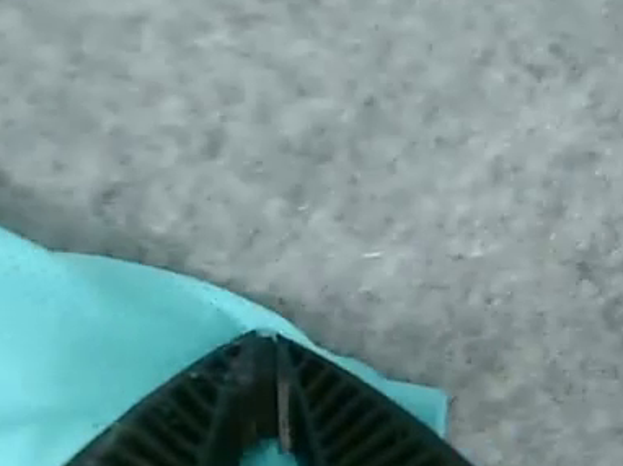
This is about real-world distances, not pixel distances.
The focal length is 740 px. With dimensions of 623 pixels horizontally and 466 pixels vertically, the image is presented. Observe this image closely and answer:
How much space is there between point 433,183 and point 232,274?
0.036m

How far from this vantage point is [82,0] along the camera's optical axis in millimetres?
109

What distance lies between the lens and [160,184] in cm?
11.7

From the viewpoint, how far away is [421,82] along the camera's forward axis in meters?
0.117

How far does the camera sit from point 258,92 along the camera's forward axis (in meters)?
0.115

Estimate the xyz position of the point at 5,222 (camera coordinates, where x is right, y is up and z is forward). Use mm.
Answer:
(-47, 2, 116)

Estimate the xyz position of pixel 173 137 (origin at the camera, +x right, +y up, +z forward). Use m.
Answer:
(-0.021, 0.015, 0.115)

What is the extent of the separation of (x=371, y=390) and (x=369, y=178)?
34mm

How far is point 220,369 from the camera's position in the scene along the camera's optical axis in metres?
0.117

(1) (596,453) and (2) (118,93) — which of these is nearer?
(2) (118,93)

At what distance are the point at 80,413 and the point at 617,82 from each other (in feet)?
0.333

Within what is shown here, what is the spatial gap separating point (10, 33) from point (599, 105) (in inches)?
3.60

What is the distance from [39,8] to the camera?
109 millimetres

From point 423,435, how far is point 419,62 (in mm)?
57

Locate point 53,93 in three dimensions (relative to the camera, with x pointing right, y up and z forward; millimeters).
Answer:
(-39, 21, 112)

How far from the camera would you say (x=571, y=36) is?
0.117 metres

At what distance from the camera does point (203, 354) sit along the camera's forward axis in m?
0.121

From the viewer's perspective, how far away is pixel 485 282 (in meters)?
0.126

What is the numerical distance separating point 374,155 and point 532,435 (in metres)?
0.060
